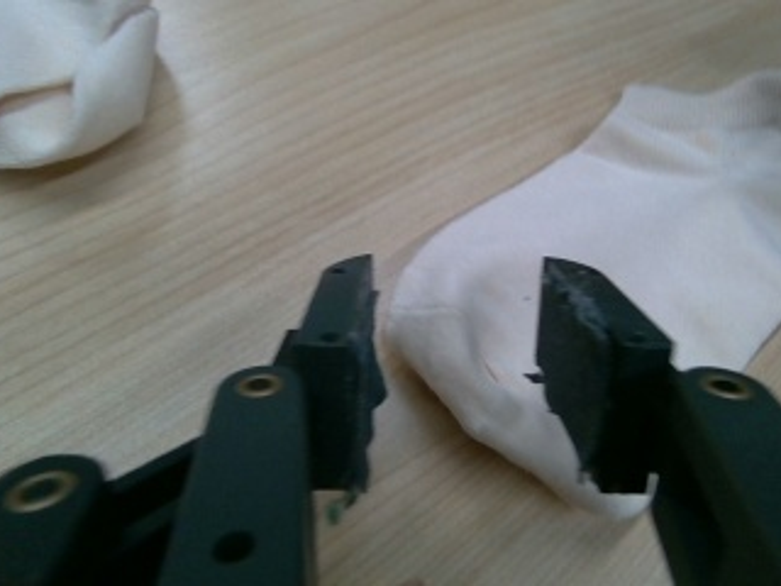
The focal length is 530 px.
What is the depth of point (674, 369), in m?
0.072
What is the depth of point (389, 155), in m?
0.165
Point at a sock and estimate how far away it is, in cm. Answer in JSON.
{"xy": [704, 201], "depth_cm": 16.9}
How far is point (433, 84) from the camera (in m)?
0.187
